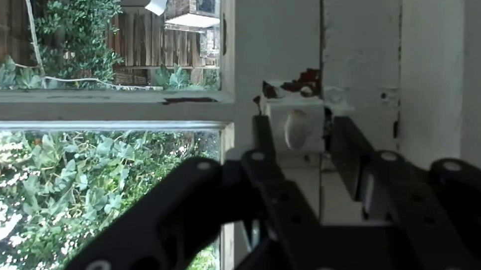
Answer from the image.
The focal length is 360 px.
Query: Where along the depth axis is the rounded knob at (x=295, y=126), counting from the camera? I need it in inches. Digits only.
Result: 6.9
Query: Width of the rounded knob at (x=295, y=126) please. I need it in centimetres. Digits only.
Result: 1.4
